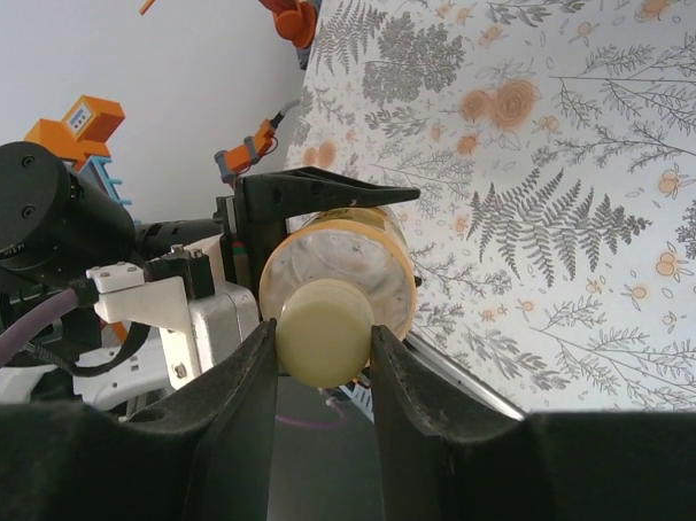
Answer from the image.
**How far away from the fingertips is the amber bottle at (346, 255) (m)? Return JSON.**
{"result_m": 0.036}

